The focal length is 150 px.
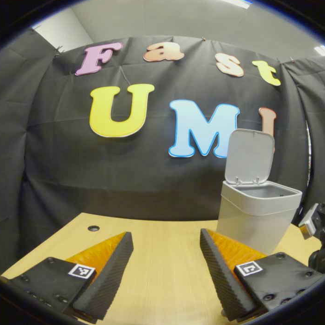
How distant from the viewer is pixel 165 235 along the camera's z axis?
555 mm

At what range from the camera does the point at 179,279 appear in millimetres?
297

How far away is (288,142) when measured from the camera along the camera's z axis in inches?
24.52

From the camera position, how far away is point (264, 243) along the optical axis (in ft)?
0.788

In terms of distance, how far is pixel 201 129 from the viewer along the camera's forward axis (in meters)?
0.648

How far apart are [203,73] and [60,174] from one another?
0.973 m

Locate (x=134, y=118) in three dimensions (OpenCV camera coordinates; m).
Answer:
(-0.129, -0.228, 0.640)

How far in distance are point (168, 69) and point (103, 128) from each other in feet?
1.596

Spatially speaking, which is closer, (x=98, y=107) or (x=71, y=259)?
(x=71, y=259)

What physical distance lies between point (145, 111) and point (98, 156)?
323mm

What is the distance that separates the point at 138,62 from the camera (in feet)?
2.072

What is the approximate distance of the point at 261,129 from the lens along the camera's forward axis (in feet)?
2.131

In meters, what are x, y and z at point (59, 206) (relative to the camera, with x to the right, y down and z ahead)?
(-0.594, 0.276, 0.664)

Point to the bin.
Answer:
(259,214)

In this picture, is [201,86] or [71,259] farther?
[201,86]

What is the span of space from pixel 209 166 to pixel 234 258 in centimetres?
60.9

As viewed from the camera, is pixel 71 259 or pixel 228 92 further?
pixel 228 92

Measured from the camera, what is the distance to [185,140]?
2.127ft
